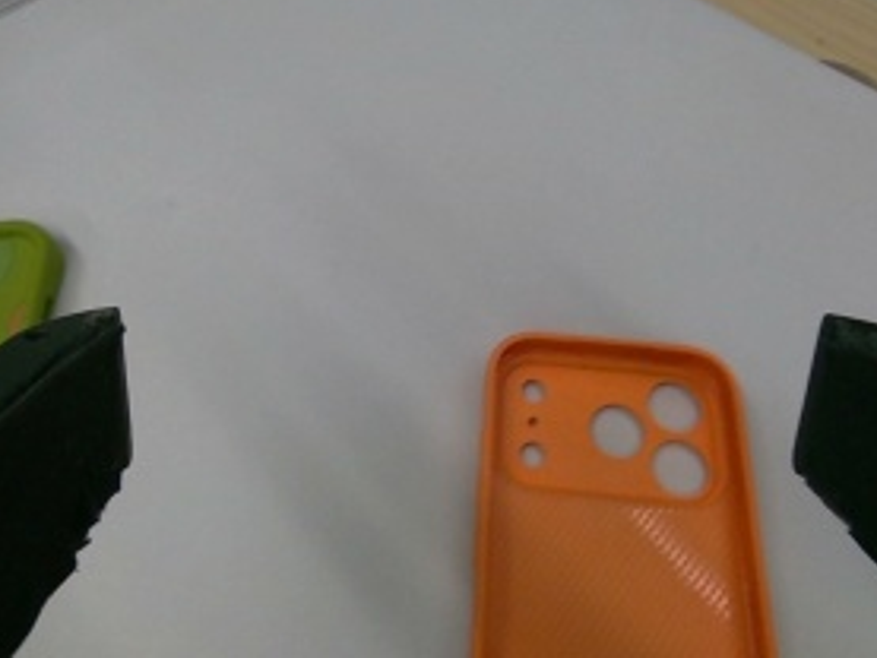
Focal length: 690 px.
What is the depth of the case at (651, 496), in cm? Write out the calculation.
Physical size ≈ 7.7 cm
Opposite edges: (479, 496), (751, 496)
Size in pixels = 751 - 479 = 272 px
Depth = focal length · physical size / size in pixels = 690 · 7.7 / 272 = 19.5 cm
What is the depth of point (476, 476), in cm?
20.3
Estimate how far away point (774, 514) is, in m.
0.195
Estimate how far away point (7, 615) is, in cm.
6.4
